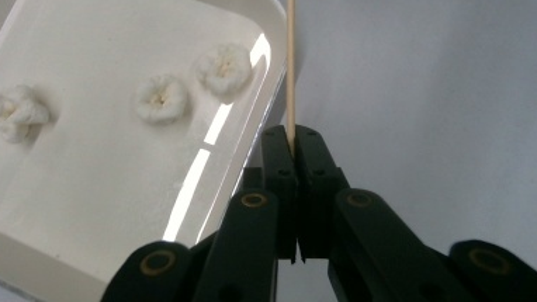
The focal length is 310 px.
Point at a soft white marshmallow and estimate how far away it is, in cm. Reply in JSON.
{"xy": [162, 93], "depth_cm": 13.3}
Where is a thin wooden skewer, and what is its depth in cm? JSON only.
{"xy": [290, 138], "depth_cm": 9.7}
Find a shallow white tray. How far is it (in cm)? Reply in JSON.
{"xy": [114, 184], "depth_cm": 13.7}
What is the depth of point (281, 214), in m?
0.08
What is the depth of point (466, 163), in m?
0.13
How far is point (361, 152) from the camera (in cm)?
13.3
